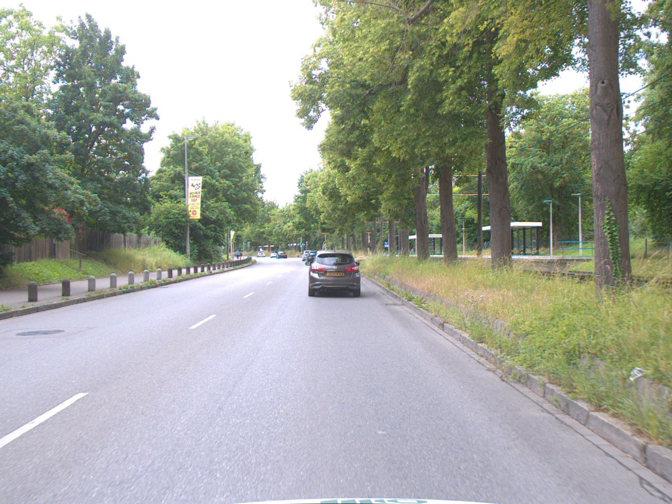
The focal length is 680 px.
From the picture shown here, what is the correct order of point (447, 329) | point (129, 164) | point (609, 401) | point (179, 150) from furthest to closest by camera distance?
point (179, 150), point (129, 164), point (447, 329), point (609, 401)

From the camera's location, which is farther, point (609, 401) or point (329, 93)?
point (329, 93)

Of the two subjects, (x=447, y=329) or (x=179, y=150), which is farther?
(x=179, y=150)

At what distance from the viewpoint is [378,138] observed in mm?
21717

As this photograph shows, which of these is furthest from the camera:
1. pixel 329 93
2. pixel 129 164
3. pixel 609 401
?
pixel 129 164

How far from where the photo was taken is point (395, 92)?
1909 centimetres

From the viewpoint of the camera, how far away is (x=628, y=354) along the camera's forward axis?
6.79 m

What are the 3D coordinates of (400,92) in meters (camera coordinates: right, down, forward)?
(1.81, -4.27, 19.00)

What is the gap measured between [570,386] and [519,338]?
1994 mm

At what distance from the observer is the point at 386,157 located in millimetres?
27089

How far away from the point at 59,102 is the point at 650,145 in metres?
34.0

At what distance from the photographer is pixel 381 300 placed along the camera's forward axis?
2157 cm

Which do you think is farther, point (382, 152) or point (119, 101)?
point (119, 101)

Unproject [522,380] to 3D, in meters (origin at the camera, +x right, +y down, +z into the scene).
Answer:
(2.24, 1.47, 8.12)

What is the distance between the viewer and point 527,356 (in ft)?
27.1

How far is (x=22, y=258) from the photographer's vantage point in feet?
98.9

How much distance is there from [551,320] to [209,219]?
5706 centimetres

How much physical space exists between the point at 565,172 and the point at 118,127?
37.4 metres

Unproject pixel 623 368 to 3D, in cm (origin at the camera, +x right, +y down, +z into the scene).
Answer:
(271, 105, 638)

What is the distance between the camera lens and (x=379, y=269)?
3498cm

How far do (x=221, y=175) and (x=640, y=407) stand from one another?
75.6m

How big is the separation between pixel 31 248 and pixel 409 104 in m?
21.4

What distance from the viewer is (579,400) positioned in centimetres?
640
